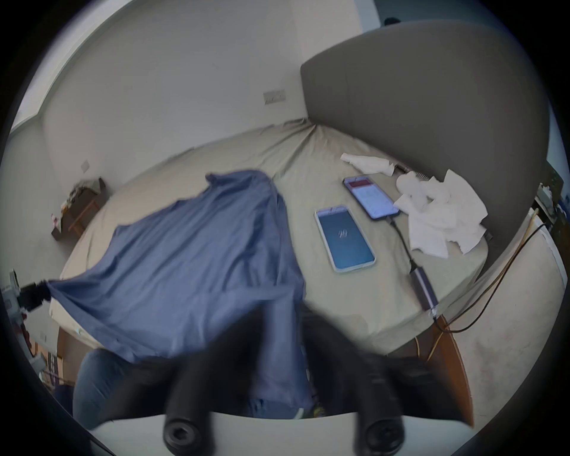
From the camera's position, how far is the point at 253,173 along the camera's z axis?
0.506 m

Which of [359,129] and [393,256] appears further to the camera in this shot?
[359,129]

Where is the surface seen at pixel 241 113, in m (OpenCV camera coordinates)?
(-0.351, -0.931, 1.141)

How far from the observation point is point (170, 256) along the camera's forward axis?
12.51 inches

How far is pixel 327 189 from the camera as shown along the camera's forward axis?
1.337 feet

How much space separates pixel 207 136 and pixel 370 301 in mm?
1538

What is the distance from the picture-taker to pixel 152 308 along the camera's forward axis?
0.714ft

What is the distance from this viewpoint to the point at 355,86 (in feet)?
1.615

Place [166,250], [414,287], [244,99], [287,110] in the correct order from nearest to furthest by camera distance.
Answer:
[414,287], [166,250], [244,99], [287,110]

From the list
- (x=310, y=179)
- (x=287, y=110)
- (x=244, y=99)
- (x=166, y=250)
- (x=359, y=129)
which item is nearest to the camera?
(x=166, y=250)

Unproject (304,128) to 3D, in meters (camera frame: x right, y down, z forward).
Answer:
(0.120, -0.625, 0.940)

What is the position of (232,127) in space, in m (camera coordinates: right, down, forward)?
(-0.435, -0.836, 1.201)

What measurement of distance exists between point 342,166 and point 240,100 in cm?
113.8

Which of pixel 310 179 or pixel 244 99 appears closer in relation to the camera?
pixel 310 179

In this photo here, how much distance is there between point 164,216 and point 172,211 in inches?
1.12

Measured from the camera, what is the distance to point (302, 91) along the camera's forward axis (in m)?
1.081

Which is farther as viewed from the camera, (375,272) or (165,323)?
(375,272)

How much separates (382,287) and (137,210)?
90.0 centimetres

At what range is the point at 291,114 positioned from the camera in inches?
47.81

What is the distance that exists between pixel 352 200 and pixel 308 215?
11.4 cm

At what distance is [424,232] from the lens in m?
0.253

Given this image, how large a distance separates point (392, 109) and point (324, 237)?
49.4 centimetres

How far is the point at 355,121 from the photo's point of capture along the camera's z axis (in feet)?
2.036
